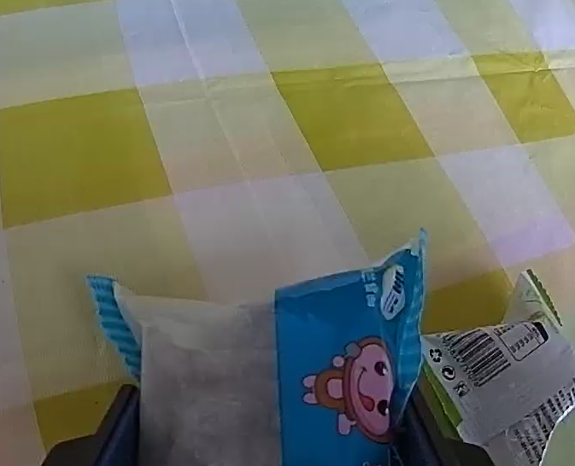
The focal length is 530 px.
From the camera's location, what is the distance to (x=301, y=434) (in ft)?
0.319

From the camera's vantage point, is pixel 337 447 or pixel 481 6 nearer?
pixel 337 447

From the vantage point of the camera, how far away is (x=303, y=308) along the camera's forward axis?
0.106 meters

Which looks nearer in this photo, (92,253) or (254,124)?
(92,253)

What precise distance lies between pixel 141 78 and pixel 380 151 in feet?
0.327

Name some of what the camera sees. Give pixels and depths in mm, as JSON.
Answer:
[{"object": "white packet", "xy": [507, 373], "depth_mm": 138}, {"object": "blue snack packet", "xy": [201, 384], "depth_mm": 106}, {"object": "yellow checked tablecloth", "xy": [97, 42], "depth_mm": 199}]

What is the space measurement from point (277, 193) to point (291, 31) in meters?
0.096

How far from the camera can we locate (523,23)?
0.905 feet

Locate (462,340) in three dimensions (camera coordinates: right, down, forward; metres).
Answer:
(0.051, 0.031, 0.146)

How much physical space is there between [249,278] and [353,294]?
0.195 ft

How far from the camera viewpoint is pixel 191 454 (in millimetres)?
101

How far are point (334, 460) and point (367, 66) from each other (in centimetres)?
18.7

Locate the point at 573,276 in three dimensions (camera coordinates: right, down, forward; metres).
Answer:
(0.124, 0.017, 0.204)

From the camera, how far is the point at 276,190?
0.184 m

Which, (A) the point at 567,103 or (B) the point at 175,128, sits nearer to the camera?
(B) the point at 175,128

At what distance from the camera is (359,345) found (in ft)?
0.337

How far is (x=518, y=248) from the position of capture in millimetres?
203

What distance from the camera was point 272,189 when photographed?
0.602 ft
